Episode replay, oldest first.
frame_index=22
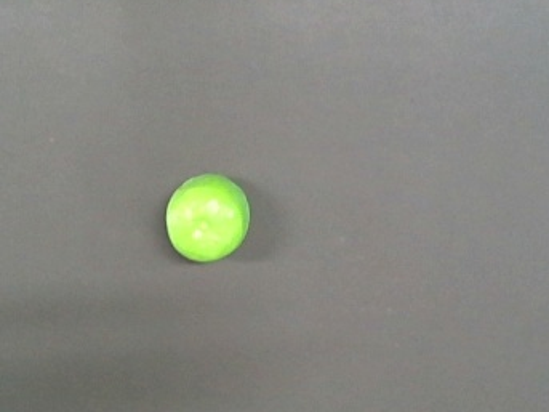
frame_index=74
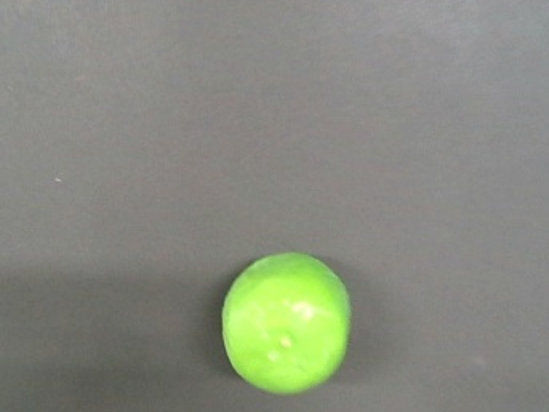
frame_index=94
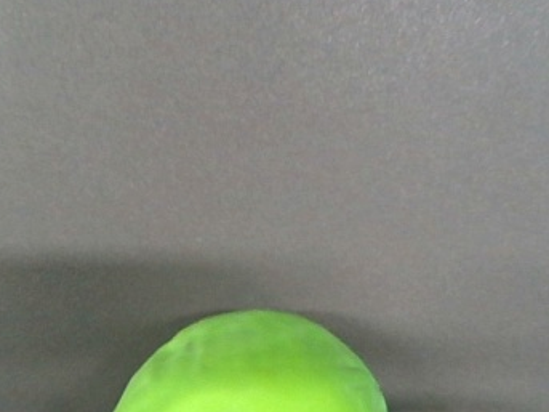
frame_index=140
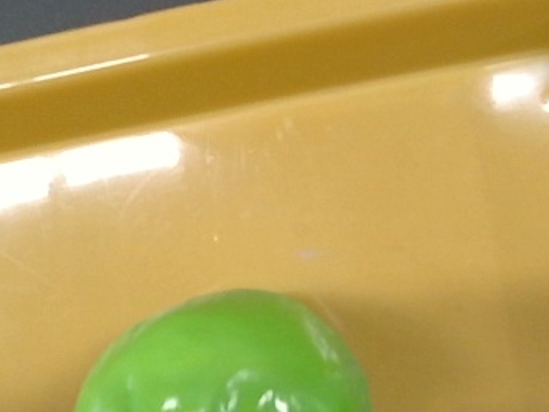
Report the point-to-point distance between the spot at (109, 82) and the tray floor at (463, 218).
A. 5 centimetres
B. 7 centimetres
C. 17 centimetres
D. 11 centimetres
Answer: D
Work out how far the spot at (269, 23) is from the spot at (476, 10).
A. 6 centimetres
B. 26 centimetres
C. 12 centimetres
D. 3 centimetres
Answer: A
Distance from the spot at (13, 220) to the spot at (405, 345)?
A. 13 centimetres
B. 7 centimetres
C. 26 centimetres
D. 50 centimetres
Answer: A
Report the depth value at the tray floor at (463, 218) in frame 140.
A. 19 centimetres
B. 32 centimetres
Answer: A
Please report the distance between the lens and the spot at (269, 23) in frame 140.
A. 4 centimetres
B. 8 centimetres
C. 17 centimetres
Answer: C
